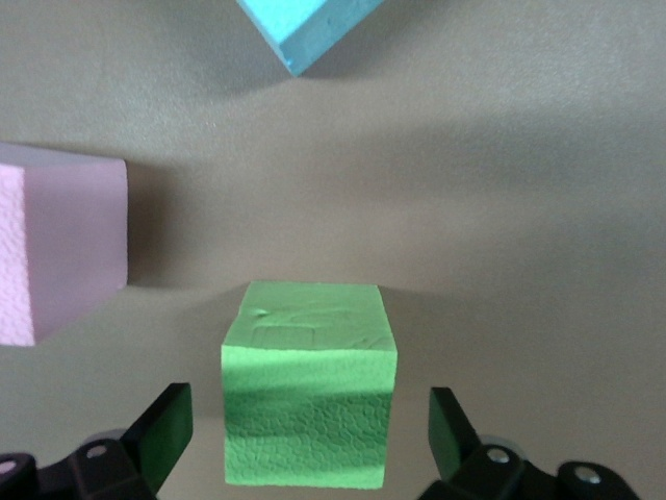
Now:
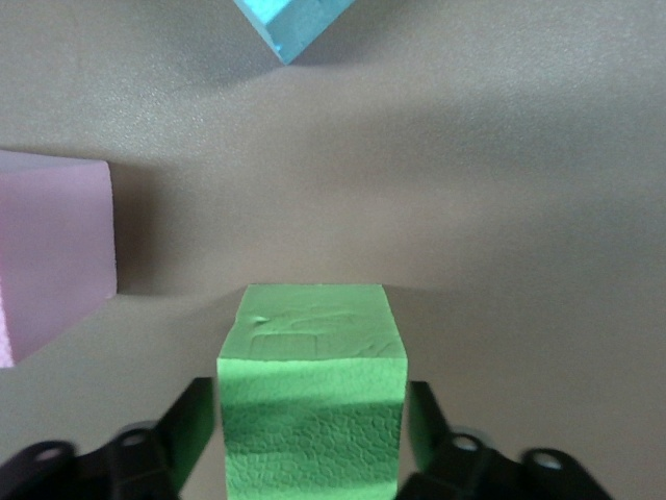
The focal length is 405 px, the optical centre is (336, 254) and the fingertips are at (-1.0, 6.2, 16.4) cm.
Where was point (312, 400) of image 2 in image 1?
[307, 388]
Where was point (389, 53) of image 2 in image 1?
[391, 70]
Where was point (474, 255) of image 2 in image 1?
[465, 261]
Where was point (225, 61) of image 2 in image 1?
[238, 72]
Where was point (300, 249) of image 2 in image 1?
[301, 249]
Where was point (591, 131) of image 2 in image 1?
[577, 148]
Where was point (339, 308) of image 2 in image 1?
[336, 305]
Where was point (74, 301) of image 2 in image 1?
[88, 289]
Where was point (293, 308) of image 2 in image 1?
[293, 304]
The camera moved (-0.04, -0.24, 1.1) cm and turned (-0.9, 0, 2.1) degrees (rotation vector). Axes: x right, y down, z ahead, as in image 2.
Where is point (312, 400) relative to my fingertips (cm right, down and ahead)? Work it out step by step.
Same point in image 1: (307, 388)
Lens distortion: small
With the camera's turn undone = (307, 388) rotated by (0.9, 0, -2.1) degrees = (312, 382)
Disparity in y = 382 − 400 = -18 px
Pixels from centre = 382 − 254 = 128 px
Depth = (focal length × move down − pixels from centre × move ahead) ÷ disparity = (405 × (-0.24) − 128 × 1.1) ÷ (-18) = (-97.2 − 140.8) ÷ (-18) = -238 ÷ (-18) = 13.2 cm
Right of the camera = (x − centre x) × depth ÷ focal length = (312 − 336) × 13.2 ÷ 405 = -0.8 cm
Down from the camera = (y − centre y) × depth ÷ focal length = (400 − 254) × 13.2 ÷ 405 = 4.8 cm
From the fingertips = (right, down, depth) − fingertips = (-0.8, 4.8, 13.2) − (-1.0, 6.2, 16.4) = (0.2, -1.4, -3.2) cm
Between the fingers? maybe
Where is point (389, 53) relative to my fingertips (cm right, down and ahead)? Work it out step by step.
Same point in image 1: (391, 70)
Lens distortion: small
With the camera's turn undone = (391, 70) rotated by (0.9, 0, -2.1) degrees = (384, 60)
Disparity in y = 60 − 53 = 7 px, too small to triangulate
Depth ≈ 15.6 cm
Right of the camera = (x − centre x) × depth ÷ focal length = (389 − 336) × 15.6 ÷ 405 = 2.0 cm
Down from the camera = (y − centre y) × depth ÷ focal length = (53 − 254) × 15.6 ÷ 405 = -7.7 cm
From the fingertips = (right, down, depth) − fingertips = (2.0, -7.7, 15.6) − (-1.0, 6.2, 16.4) = (3.0, -13.9, -0.8) cm
Between the fingers? no
